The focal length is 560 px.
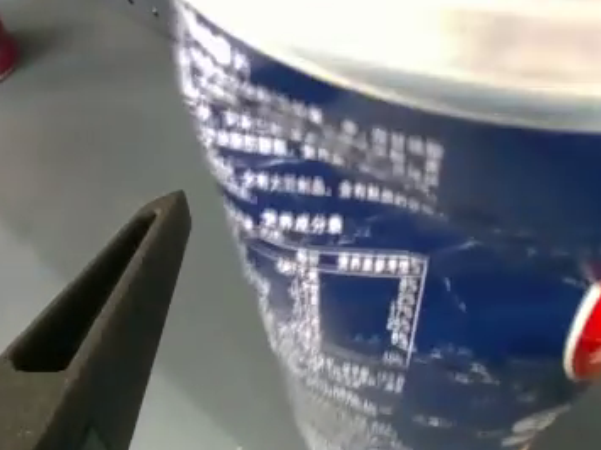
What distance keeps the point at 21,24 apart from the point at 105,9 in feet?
0.181

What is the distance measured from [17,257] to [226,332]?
110 millimetres

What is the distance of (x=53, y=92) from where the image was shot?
352mm

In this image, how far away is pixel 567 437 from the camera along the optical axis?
0.684ft

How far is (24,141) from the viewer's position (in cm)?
32.6

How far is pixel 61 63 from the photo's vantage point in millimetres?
369

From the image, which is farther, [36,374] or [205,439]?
[205,439]

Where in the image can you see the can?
[393,279]

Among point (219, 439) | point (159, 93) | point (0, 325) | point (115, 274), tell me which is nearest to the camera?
point (115, 274)

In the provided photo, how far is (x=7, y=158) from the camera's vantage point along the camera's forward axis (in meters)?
0.318

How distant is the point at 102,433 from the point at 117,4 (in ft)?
1.236

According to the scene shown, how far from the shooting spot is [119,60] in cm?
36.9

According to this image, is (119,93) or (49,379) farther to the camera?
(119,93)

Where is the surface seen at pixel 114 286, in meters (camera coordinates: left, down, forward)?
(0.031, 0.011, 0.097)

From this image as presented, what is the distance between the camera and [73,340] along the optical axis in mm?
88

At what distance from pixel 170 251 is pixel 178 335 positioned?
5.65 inches

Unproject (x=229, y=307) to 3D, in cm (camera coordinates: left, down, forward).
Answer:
(3.1, 3.7, 25.4)

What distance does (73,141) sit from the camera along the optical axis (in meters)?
0.325
